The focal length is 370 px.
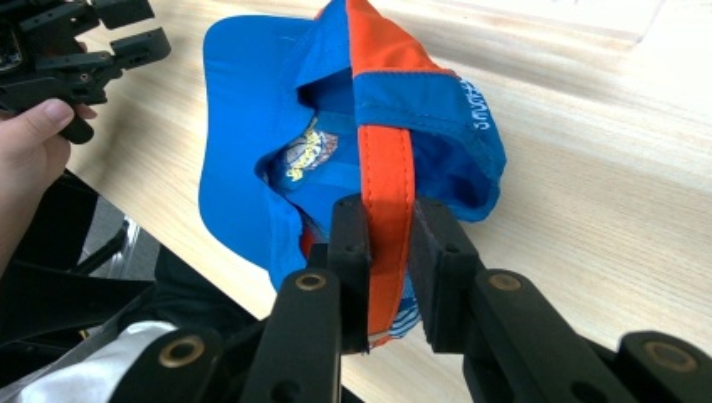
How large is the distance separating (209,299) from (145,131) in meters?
0.18

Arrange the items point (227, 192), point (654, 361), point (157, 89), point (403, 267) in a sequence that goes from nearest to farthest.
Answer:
point (654, 361) → point (403, 267) → point (227, 192) → point (157, 89)

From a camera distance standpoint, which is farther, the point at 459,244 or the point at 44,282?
the point at 44,282

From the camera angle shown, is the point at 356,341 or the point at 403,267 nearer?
the point at 356,341

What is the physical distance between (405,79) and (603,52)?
11.4cm

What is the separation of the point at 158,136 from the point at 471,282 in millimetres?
343

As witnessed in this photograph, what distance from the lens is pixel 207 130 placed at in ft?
1.01

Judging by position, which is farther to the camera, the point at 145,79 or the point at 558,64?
the point at 145,79

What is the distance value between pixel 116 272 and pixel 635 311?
169.2 cm

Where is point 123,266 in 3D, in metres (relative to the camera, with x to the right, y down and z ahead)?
(-0.914, 0.256, 1.428)

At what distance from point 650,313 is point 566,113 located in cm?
10.1

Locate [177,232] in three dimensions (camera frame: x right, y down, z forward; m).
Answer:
(-0.159, 0.028, 0.324)

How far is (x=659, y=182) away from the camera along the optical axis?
0.543 ft

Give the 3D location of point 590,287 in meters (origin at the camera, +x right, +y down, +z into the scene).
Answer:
(0.115, 0.042, 0.177)

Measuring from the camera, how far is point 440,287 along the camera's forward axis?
0.251ft

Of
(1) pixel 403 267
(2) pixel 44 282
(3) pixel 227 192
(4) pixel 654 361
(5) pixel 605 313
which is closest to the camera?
(4) pixel 654 361

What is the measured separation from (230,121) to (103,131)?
0.655ft

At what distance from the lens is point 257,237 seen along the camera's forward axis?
268 millimetres

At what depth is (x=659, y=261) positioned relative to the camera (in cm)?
16.5

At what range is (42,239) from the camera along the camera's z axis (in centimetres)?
115.0

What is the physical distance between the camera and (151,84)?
34.4 centimetres

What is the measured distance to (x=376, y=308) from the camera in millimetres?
125

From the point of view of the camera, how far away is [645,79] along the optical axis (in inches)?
6.63
